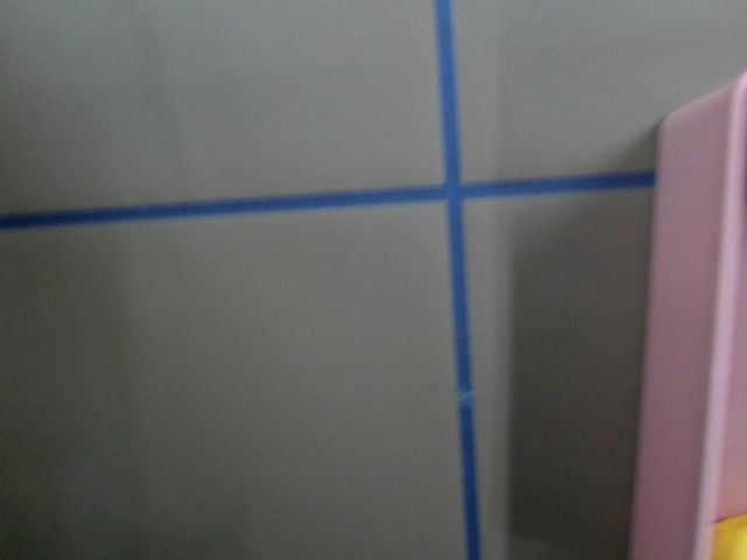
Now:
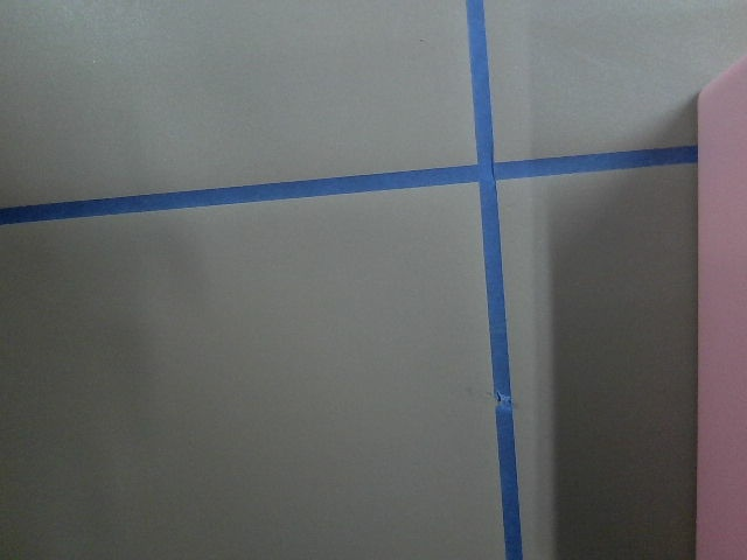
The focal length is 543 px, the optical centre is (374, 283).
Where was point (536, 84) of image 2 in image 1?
[503, 109]
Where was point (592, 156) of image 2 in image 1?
[554, 179]
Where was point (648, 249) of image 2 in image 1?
[603, 266]
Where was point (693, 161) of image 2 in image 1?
[650, 186]
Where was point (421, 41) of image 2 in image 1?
[395, 66]
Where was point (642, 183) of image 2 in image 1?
[601, 205]
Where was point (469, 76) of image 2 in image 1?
[440, 100]
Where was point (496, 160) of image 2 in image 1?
[463, 180]
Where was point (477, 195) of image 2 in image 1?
[446, 212]
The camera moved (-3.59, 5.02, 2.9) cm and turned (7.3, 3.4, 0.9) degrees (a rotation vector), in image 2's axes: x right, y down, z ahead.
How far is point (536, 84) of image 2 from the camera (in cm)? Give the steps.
In image 1: (503, 109)
Lens distortion: small
With the camera's turn undone = (503, 109) rotated by (-7.3, -3.4, -0.9) degrees = (464, 183)
Shift in y = 183 - 84 = 99 px
Pixels from centre = 183 - 283 = -100 px
Depth = (focal length · move down - pixels from centre · move ahead) / shift = (543 · 5.02 - (-100) · 2.9) / 99 = (2725.86 - (-290)) / 99 = 3015.86 / 99 = 30.5 cm
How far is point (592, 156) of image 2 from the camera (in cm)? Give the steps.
In image 1: (554, 179)
Lens distortion: small
With the camera's turn undone = (554, 179) rotated by (-7.3, -3.4, -0.9) degrees = (515, 248)
Shift in y = 248 - 156 = 92 px
Pixels from centre = 248 - 283 = -35 px
Depth = (focal length · move down - pixels from centre · move ahead) / shift = (543 · 5.02 - (-35) · 2.9) / 92 = (2725.86 - (-101.5)) / 92 = 2827.36 / 92 = 30.7 cm
